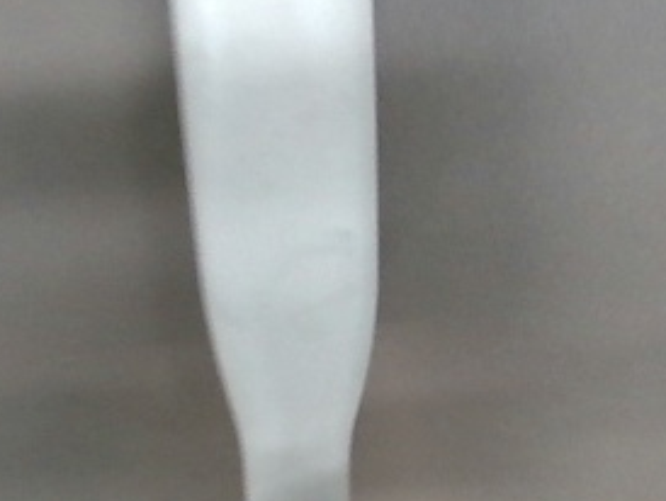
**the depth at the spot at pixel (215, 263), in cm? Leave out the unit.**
19.6

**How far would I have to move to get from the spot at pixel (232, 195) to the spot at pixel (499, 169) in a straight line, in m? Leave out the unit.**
0.077

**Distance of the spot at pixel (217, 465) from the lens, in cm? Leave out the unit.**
26.5

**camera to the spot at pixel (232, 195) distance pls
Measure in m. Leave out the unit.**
0.189

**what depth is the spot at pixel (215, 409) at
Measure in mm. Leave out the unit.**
259

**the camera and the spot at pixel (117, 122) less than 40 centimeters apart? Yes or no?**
yes

